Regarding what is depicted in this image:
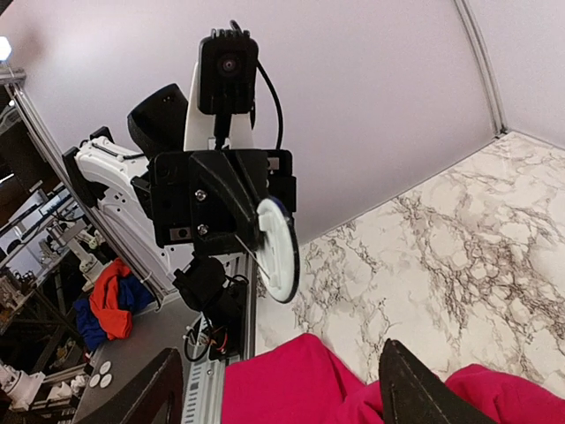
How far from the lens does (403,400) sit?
7.4 centimetres

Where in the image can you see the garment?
[353, 389]

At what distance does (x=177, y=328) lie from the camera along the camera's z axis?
628 mm

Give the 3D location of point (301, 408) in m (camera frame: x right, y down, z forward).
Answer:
(0.033, 0.252, 0.330)

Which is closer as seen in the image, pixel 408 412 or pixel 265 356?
pixel 408 412

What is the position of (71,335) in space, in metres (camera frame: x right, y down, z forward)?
(-2.234, 1.374, 2.635)

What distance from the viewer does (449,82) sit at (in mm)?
600

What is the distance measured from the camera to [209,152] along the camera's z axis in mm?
183

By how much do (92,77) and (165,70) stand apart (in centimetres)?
18.3

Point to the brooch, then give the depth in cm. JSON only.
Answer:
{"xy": [279, 250], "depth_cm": 11.2}

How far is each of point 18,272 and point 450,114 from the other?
170.33 inches

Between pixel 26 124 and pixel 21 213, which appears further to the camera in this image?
pixel 21 213

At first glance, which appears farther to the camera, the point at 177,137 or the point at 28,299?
the point at 28,299

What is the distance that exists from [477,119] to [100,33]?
0.93m

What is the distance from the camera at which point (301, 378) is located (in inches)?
14.61

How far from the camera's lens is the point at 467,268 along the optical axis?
373mm

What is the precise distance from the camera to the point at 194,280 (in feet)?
1.59

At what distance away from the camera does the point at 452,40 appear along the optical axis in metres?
0.56

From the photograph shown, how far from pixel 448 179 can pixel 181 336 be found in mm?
657
